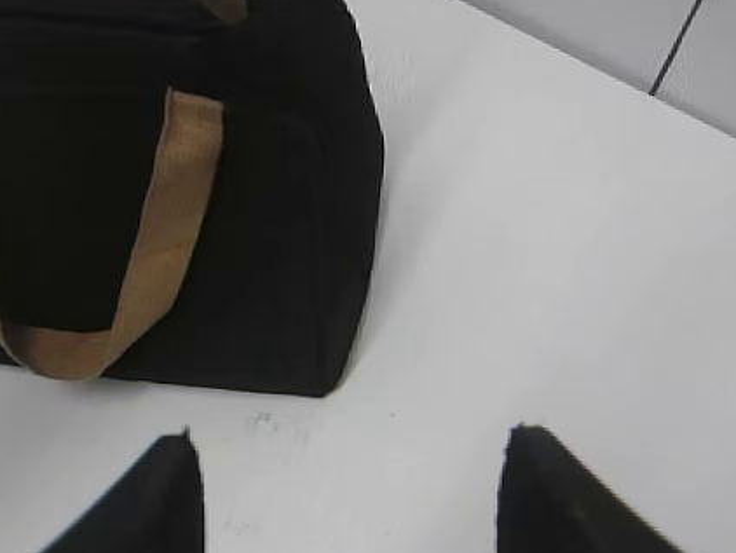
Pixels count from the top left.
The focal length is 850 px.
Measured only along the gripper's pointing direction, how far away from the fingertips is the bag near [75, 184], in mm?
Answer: 257 mm
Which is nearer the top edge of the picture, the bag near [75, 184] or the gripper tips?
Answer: the bag near [75, 184]
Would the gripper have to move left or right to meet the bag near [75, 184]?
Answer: left
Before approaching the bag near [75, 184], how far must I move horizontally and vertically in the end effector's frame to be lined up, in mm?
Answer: 114 mm to the left; 23 mm down
